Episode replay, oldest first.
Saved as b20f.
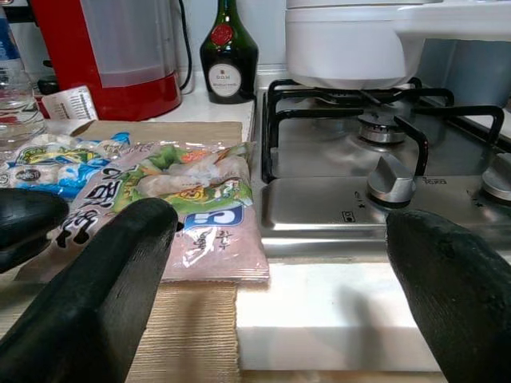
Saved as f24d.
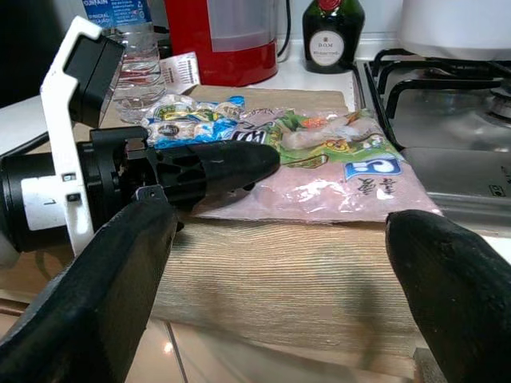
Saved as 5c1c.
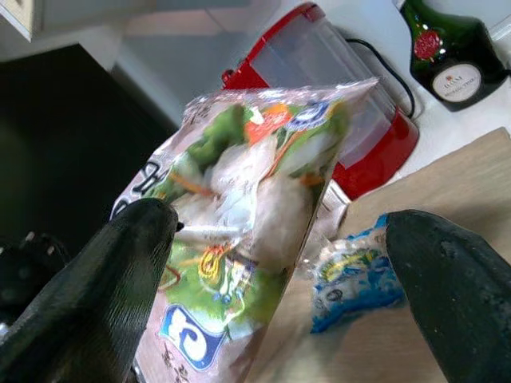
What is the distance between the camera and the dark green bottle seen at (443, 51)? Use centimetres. About 44.6 centimeters
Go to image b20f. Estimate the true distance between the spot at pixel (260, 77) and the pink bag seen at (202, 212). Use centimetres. About 48.0 centimeters
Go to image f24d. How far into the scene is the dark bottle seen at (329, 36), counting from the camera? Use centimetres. About 50.9 centimeters
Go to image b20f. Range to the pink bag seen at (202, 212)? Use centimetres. About 19.4 centimeters
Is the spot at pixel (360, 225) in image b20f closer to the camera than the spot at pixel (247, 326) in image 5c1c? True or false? False
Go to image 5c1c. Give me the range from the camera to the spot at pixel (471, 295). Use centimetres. About 6.5 centimeters
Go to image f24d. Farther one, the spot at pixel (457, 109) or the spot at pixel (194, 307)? The spot at pixel (457, 109)
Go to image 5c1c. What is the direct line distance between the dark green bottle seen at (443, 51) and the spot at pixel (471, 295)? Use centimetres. About 49.0 centimeters
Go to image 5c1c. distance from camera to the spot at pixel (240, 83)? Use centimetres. About 48.5 centimeters
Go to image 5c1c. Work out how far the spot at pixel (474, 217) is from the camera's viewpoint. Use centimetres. About 28.5 centimeters
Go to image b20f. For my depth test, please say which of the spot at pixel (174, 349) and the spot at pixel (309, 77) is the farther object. The spot at pixel (309, 77)
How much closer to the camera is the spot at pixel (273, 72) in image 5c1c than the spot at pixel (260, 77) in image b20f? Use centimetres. 15.3 centimeters
